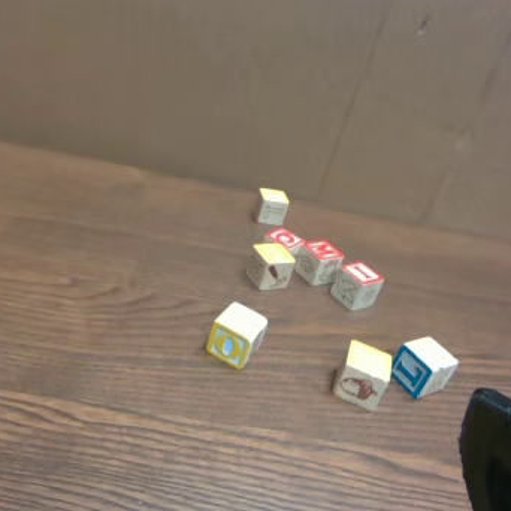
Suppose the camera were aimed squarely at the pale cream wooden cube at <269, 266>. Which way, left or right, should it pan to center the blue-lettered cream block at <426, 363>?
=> Right
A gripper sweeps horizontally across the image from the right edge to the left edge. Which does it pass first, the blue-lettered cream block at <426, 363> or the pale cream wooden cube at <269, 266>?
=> The blue-lettered cream block
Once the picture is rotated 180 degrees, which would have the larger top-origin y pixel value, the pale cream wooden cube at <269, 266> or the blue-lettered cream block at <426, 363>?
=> The pale cream wooden cube
